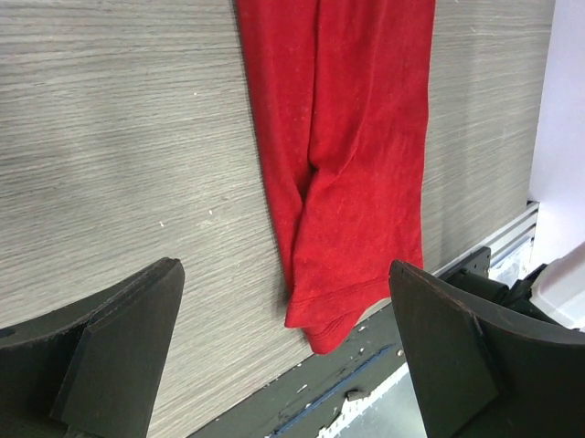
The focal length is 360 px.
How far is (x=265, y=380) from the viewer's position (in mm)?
320

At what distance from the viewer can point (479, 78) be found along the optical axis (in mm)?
437

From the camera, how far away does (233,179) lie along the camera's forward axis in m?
0.254

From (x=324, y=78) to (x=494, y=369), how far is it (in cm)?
24.4

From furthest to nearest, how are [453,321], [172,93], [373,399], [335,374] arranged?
[373,399] → [335,374] → [172,93] → [453,321]

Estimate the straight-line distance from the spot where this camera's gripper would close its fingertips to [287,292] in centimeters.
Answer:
16.9

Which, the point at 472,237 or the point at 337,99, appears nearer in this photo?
the point at 337,99

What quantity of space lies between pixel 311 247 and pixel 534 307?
283 millimetres

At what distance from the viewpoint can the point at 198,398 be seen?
278 mm

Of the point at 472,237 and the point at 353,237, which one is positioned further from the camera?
the point at 472,237

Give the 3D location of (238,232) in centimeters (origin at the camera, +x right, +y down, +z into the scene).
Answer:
(-4.1, 0.8, 26.7)

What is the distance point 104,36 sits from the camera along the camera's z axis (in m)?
0.187

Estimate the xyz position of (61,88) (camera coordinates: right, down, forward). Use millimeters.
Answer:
(-118, -68, 180)

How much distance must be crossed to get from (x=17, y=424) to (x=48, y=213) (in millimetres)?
155

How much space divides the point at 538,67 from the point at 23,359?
685 mm

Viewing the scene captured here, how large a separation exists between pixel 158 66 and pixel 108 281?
131 millimetres

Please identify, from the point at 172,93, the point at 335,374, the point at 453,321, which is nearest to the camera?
the point at 453,321

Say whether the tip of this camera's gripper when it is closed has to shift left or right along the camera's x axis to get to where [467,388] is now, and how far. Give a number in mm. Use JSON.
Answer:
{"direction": "right", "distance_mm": 45}

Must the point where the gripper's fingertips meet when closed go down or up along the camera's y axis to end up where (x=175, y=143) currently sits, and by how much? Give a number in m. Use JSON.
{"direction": "up", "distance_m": 0.066}

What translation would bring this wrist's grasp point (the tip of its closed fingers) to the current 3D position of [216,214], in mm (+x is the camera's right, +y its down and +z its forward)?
(-51, -23, 103)

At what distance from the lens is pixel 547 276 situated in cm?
37.8

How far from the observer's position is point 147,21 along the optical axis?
0.198 m

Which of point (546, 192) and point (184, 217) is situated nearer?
point (184, 217)

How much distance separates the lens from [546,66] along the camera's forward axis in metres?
0.555

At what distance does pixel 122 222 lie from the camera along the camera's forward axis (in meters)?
0.214

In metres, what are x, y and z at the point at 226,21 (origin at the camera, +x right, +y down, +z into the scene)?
(-0.043, -0.126, 0.225)

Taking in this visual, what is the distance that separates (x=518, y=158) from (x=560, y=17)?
219 millimetres
